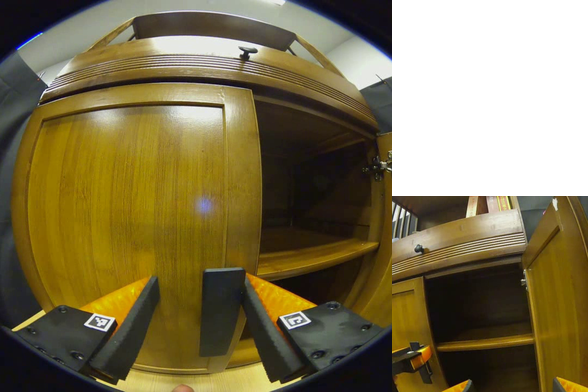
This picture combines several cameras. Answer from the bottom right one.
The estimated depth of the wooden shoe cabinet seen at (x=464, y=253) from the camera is 0.426 meters.
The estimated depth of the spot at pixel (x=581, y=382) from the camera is 0.122 meters.
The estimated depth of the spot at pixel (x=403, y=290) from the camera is 0.458 meters.
